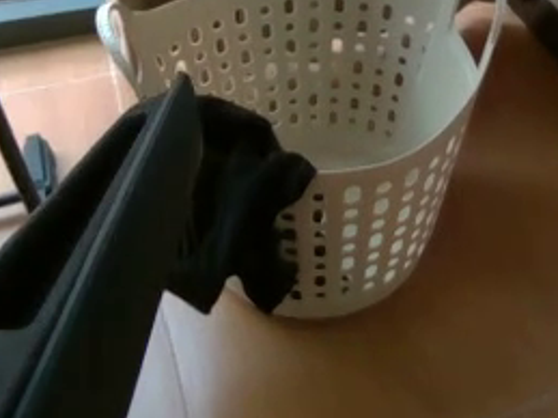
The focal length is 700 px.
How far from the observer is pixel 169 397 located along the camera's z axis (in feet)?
2.896

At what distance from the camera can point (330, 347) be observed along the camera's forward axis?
2.976 ft

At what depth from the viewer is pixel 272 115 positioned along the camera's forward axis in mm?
1051

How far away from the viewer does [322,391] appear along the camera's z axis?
0.871 m

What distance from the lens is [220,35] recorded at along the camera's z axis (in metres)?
0.930

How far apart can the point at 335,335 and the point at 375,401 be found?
0.342ft

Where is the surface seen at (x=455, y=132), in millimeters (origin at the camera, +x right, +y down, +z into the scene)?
(187, -81, 722)

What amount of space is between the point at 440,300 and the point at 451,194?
199 mm

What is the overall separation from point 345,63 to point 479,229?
1.035 feet

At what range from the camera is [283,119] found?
41.86 inches

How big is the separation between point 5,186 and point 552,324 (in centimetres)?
81.9

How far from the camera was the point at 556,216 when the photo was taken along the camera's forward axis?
102.4cm

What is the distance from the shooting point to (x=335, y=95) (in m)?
1.043

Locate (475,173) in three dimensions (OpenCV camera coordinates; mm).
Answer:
(315, -57, 1095)

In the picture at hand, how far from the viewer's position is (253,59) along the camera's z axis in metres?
0.979

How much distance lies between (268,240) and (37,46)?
0.853m

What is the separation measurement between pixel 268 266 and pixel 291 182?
0.120m

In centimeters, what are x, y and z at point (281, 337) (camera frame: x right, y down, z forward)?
(0.7, 16.0, 92.2)
